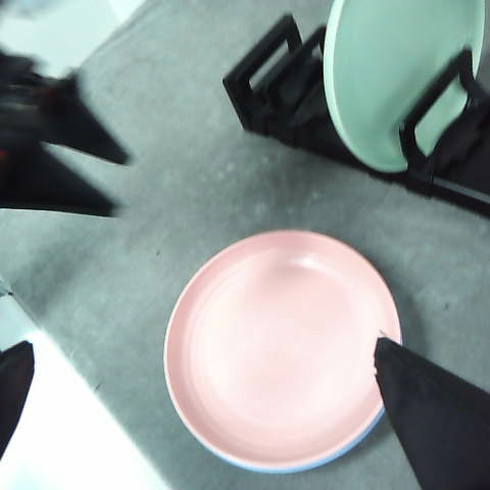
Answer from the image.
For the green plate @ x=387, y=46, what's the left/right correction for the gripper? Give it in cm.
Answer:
Just about 15.3 centimeters right.
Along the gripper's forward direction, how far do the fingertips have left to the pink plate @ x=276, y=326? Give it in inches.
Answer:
10.1 inches in the pointing direction.
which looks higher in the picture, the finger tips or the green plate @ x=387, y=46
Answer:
The green plate @ x=387, y=46 is higher in the picture.
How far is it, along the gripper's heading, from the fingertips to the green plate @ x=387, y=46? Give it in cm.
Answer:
About 31.8 centimeters.
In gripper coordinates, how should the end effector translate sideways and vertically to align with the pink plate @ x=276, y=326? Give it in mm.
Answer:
You'd move 64 millimeters right and 148 millimeters down.
